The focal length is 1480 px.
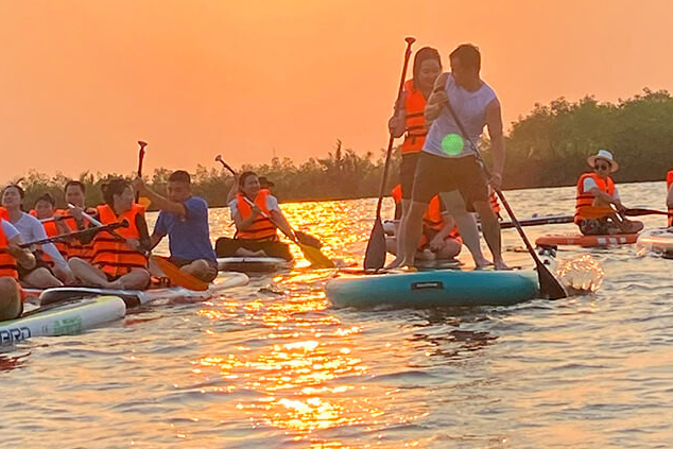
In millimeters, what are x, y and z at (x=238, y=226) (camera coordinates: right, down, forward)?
(-1230, 26, 18552)

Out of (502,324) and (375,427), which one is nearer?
(375,427)

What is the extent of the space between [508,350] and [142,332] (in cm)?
405

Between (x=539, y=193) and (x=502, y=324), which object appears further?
(x=539, y=193)

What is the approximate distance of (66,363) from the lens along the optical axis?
34.4ft

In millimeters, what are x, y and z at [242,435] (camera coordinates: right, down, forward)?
(-450, 1012, 7108)

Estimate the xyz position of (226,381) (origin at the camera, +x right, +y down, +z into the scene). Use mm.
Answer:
(-662, 947, 8940)

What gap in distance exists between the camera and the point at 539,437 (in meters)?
6.59

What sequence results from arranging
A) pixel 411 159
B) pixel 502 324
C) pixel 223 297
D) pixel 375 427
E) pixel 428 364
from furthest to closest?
pixel 223 297
pixel 411 159
pixel 502 324
pixel 428 364
pixel 375 427

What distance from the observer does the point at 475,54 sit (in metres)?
11.0

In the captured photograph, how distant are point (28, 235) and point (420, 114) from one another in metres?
4.10

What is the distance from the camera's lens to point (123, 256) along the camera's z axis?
15100mm

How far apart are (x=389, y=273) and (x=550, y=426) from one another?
5041mm

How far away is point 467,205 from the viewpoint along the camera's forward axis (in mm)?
11603

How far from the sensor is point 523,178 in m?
57.7

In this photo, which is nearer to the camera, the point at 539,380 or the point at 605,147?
the point at 539,380

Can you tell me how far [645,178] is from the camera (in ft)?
211

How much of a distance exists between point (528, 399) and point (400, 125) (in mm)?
5221

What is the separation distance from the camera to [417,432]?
690 cm

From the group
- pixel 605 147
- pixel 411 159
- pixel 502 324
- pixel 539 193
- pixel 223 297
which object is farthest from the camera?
pixel 605 147

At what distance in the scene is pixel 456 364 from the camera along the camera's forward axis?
888 centimetres

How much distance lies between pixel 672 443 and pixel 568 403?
3.78 feet

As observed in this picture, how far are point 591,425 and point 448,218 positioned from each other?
8.52 m
